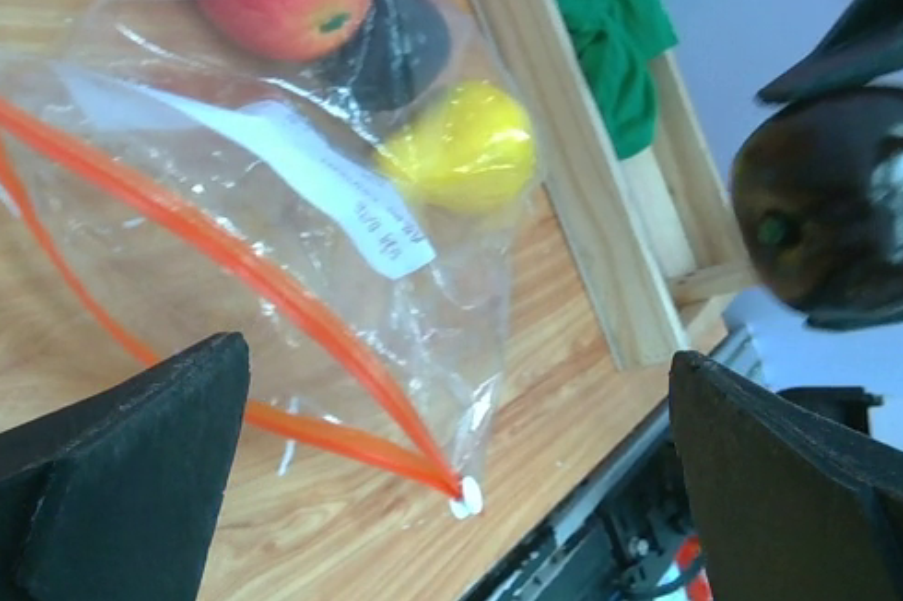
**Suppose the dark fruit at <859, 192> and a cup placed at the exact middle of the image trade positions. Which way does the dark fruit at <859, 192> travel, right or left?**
left

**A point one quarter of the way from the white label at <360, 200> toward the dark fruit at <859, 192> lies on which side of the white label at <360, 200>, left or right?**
right

